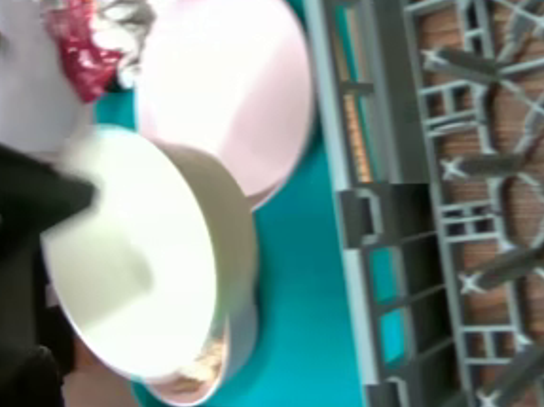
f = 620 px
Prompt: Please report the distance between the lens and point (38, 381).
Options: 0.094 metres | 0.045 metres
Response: 0.094 metres

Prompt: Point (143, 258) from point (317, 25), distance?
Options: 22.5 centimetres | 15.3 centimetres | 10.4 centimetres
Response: 15.3 centimetres

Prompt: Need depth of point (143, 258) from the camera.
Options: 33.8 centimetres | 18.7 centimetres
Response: 33.8 centimetres

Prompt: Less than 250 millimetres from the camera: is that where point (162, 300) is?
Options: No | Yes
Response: No

